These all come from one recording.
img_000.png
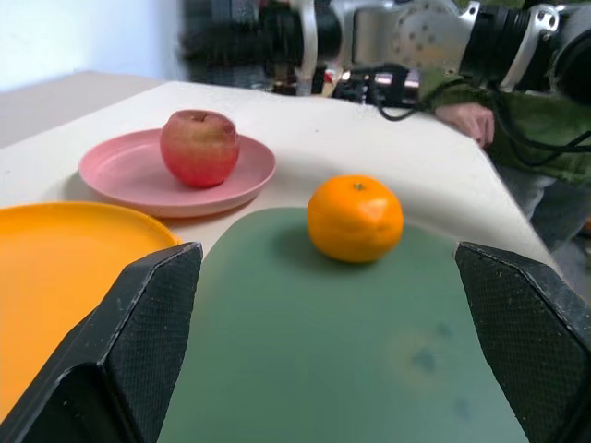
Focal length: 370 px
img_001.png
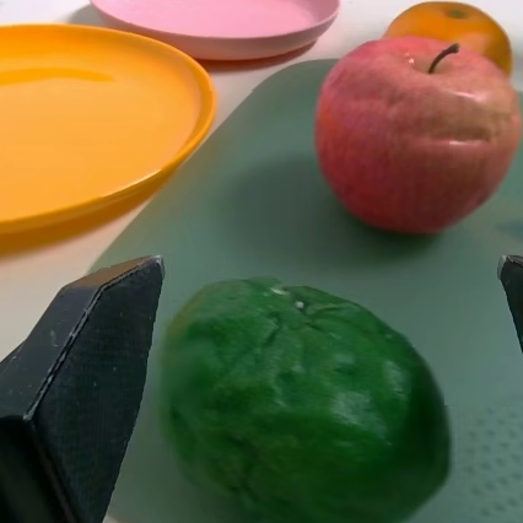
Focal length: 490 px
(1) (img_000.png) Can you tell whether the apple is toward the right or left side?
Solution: Left
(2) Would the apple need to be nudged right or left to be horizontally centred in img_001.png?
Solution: Left
